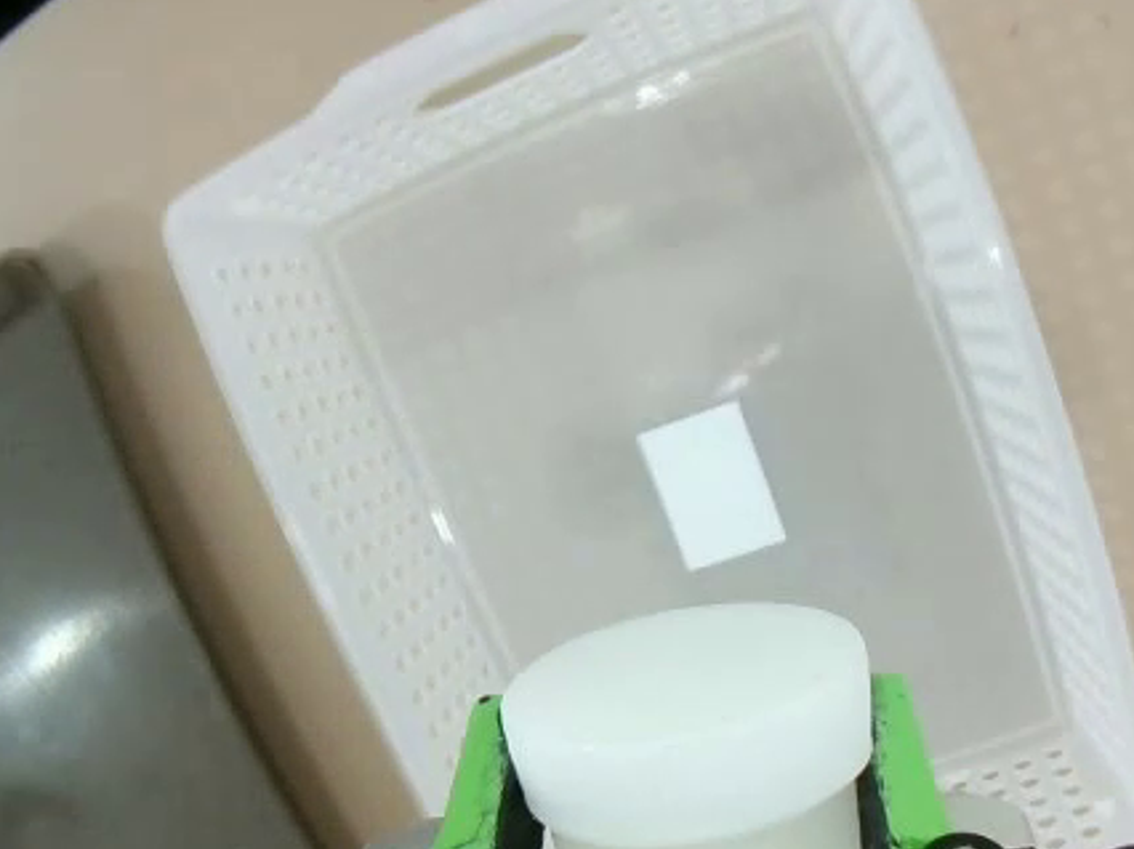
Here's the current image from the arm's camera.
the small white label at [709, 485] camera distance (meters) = 0.322
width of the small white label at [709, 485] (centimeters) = 3.6
